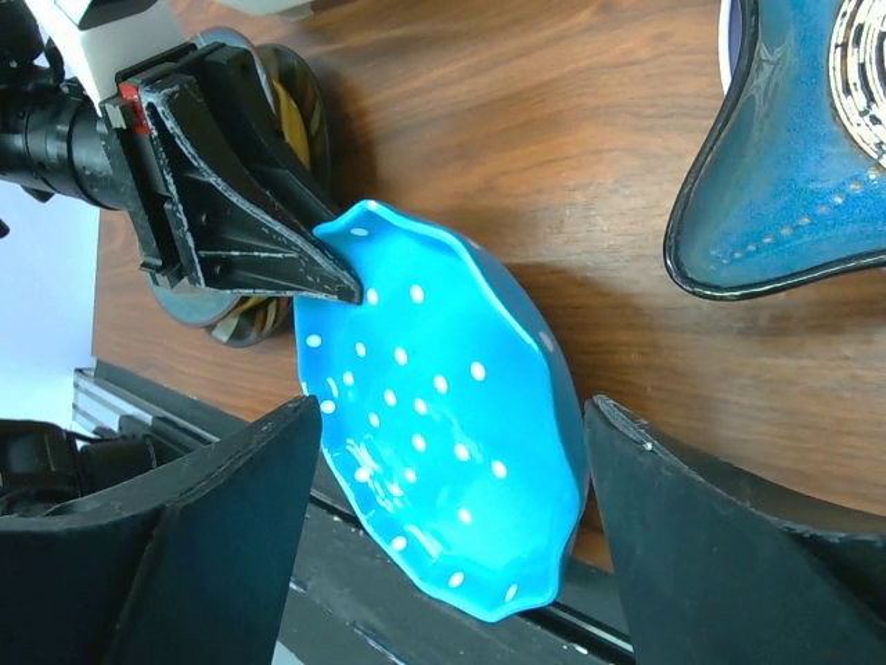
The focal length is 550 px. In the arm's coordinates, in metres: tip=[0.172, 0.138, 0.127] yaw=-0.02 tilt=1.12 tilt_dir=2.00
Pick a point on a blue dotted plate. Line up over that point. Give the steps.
Blue dotted plate: at (440, 381)
Going straight down, the gripper lands at: (552, 400)
Offset right in the picture ≈ -0.071 m
Offset up in the picture ≈ 0.007 m
Picture right, in the arm's axes = (cos(yaw), sin(yaw)) = (cos(-0.02), sin(-0.02)) = (1.000, -0.020)
Picture up, in the arm's axes = (-sin(yaw), cos(yaw)) = (0.020, 1.000)
Move = offset right * picture right + offset up * picture up = -0.071 * (1.000, -0.020) + 0.007 * (0.020, 1.000) = (-0.071, 0.008) m
Target = tip + move = (0.172, 0.138) + (-0.071, 0.008) = (0.101, 0.146) m
Length of the move = sqrt((-0.071)^2 + 0.008^2) = 0.071 m
Lined up before the move (within 0.02 m)? 0.071 >= 0.02, so no
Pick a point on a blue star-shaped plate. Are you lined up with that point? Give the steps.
Blue star-shaped plate: at (780, 208)
Going straight down, the gripper lands at: (552, 400)
Offset right in the picture ≈ 0.069 m
Offset up in the picture ≈ 0.058 m
Picture right, in the arm's axes = (cos(yaw), sin(yaw)) = (cos(-0.02), sin(-0.02)) = (1.000, -0.020)
Picture up, in the arm's axes = (-sin(yaw), cos(yaw)) = (0.020, 1.000)
Move = offset right * picture right + offset up * picture up = 0.069 * (1.000, -0.020) + 0.058 * (0.020, 1.000) = (0.070, 0.057) m
Target = tip + move = (0.172, 0.138) + (0.070, 0.057) = (0.242, 0.195) m
Length of the move = sqrt(0.070^2 + 0.057^2) = 0.090 m
Lined up (within 0.02 m)? 0.090 >= 0.02, so no
